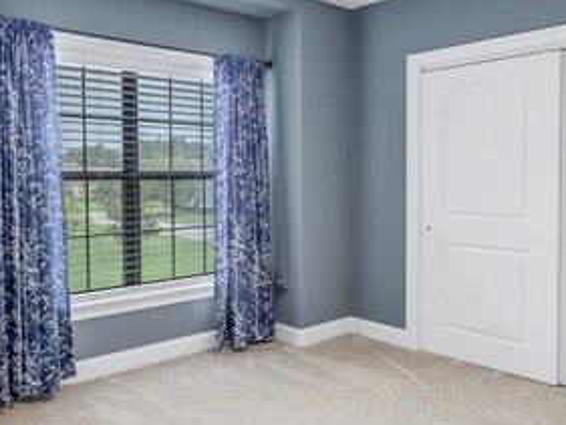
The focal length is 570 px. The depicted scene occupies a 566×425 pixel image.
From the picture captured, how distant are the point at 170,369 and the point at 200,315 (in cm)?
50

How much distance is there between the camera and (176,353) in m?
3.92

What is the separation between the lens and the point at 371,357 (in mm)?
4026

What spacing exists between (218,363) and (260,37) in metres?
2.44

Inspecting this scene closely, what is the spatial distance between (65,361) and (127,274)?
68cm

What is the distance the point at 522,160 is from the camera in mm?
3668

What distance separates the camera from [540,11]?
350cm

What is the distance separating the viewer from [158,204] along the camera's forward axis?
389 cm

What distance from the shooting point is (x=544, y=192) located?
3567mm

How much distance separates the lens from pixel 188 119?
4.04 metres

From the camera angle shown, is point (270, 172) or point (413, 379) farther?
point (270, 172)

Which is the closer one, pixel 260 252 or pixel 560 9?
pixel 560 9

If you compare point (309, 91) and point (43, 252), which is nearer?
point (43, 252)

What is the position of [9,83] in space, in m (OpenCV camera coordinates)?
(-1.50, -0.70, 2.99)

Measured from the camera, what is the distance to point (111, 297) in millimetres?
3593

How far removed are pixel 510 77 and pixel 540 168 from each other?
23.6 inches

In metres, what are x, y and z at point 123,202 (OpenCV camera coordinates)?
(-1.06, -0.07, 3.70)

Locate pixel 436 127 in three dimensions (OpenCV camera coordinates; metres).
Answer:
(1.04, -0.59, 4.05)

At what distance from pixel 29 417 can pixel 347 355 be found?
6.92 feet

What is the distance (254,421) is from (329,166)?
82.6 inches

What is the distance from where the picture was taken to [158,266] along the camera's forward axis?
3.88 m
